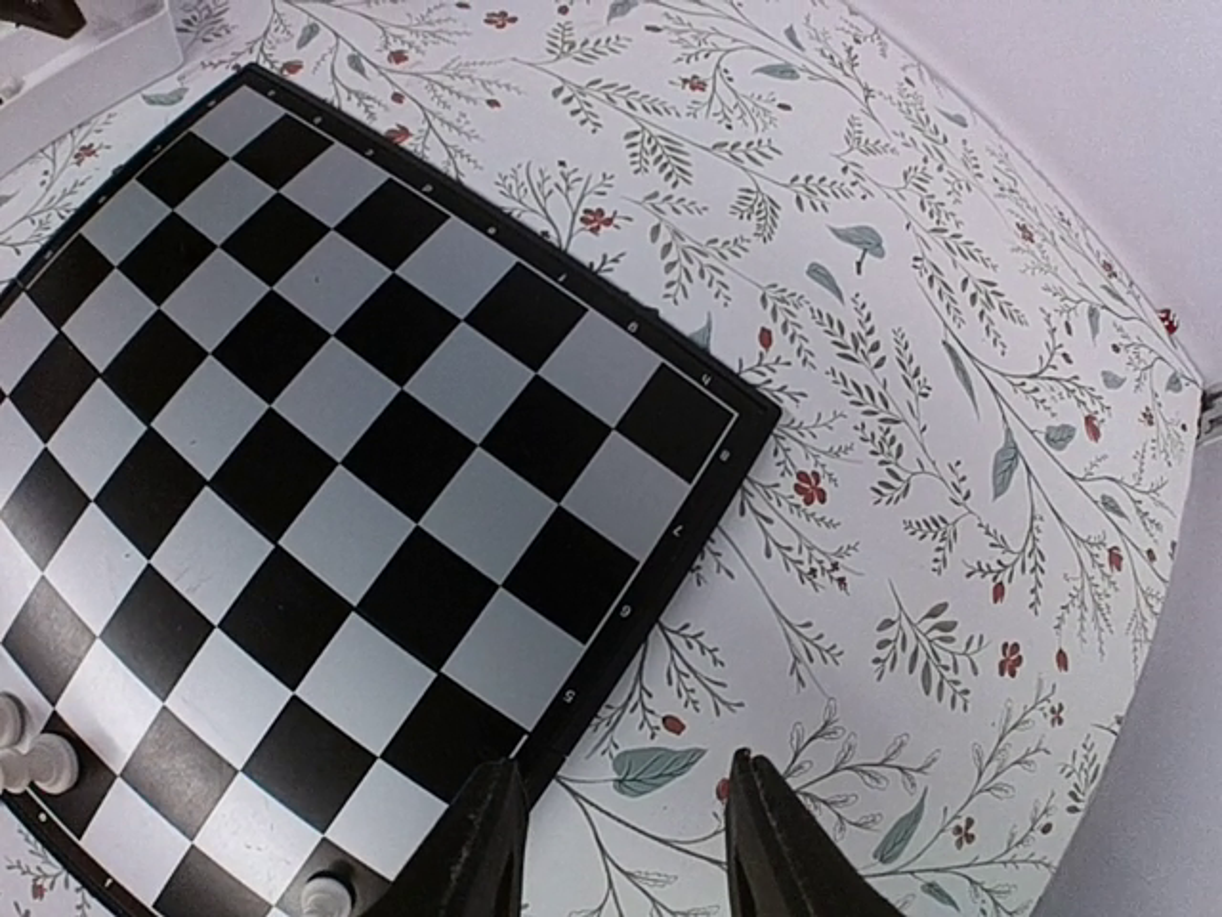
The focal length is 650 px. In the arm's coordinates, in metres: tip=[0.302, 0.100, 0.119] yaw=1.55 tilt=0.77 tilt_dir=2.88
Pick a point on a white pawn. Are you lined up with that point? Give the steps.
White pawn: at (319, 889)
Going straight down, the gripper lands at: (549, 724)
Gap right in the image: about -0.071 m
Gap up in the image: about -0.054 m
Image right, in the arm's axes = (cos(yaw), sin(yaw)) = (cos(1.55), sin(1.55)) = (0.021, 1.000)
Image up, in the arm's axes = (-sin(yaw), cos(yaw)) = (-1.000, 0.021)
Move = gap right * image right + gap up * image up = -0.071 * (0.021, 1.000) + (-0.054) * (-1.000, 0.021) = (0.053, -0.072) m
Goal = tip + move = (0.302, 0.100) + (0.053, -0.072) = (0.355, 0.028) m
Distance to move = sqrt(0.053^2 + (-0.072)^2) = 0.089 m
Lined up (within 0.02 m)? 0.089 >= 0.02, so no
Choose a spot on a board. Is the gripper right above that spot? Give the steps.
Board: at (367, 482)
Going straight down, the gripper lands at: (549, 724)
Gap right in the image: about -0.057 m
Gap up in the image: about 0.073 m
Image right, in the arm's axes = (cos(yaw), sin(yaw)) = (cos(1.55), sin(1.55)) = (0.021, 1.000)
Image up, in the arm's axes = (-sin(yaw), cos(yaw)) = (-1.000, 0.021)
Move = gap right * image right + gap up * image up = -0.057 * (0.021, 1.000) + 0.073 * (-1.000, 0.021) = (-0.074, -0.055) m
Goal = tip + move = (0.302, 0.100) + (-0.074, -0.055) = (0.228, 0.045) m
Distance to move = sqrt((-0.074)^2 + (-0.055)^2) = 0.092 m
Lined up (within 0.02 m)? 0.092 >= 0.02, so no
